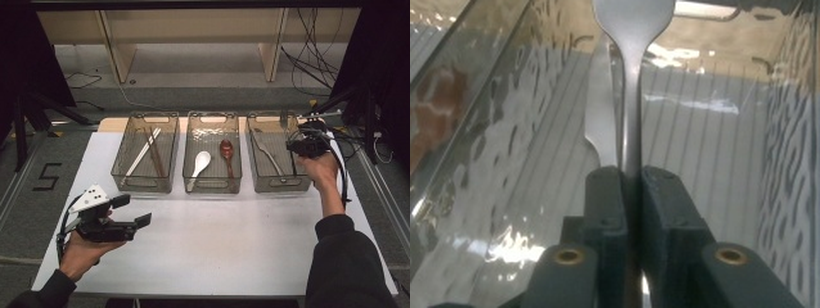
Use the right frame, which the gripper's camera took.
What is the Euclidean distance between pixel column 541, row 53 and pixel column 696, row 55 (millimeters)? 114mm or so.
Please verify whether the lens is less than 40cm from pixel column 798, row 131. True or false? true
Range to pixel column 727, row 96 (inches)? It's roughly 10in from the lens.
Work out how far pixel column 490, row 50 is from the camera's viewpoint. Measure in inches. About 9in.
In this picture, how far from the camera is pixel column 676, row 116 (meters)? That's 0.26m.
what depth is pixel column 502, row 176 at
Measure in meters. Approximately 0.21m.
